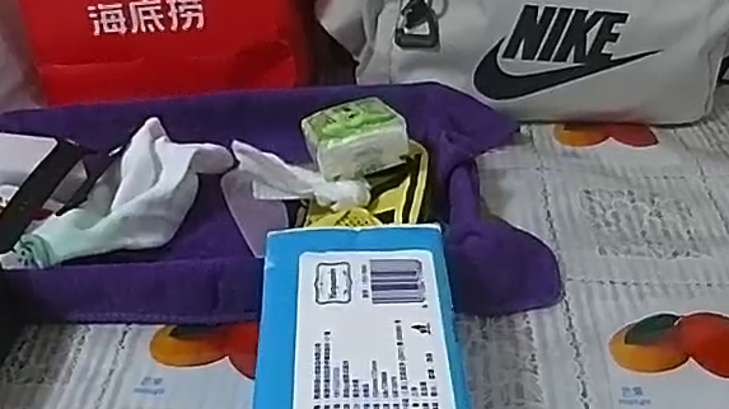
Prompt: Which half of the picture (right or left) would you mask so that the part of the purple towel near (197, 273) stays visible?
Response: Right

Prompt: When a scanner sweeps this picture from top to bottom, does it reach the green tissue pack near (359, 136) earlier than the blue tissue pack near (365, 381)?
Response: Yes

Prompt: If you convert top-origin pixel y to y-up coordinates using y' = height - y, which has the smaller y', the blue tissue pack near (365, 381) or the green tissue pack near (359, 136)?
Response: The blue tissue pack

